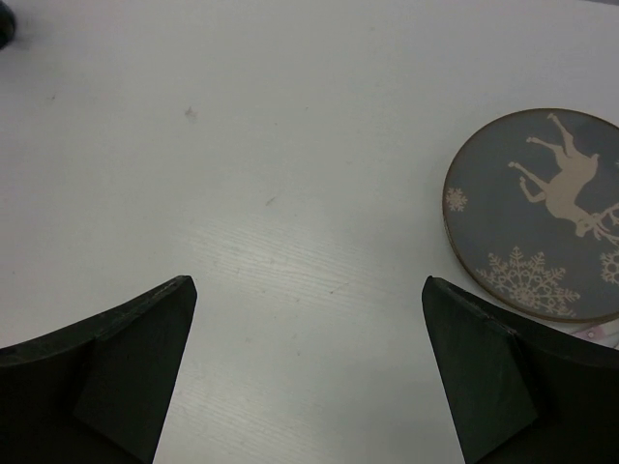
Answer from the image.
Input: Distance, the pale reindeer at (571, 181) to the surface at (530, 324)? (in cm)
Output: 36
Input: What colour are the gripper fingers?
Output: Black
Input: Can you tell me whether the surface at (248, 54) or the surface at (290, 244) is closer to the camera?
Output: surface at (290, 244)
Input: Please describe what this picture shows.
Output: The picture shows a pale, scuffed tabletop with a round grey item decorated with a reindeer and snowflakes on the right, and two dark gripper fingers at the lower edges.
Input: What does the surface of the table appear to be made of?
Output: It appears to be made of painted or laminated wood.
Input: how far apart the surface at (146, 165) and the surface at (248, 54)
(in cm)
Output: 18
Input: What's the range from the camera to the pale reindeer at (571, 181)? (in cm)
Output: 38
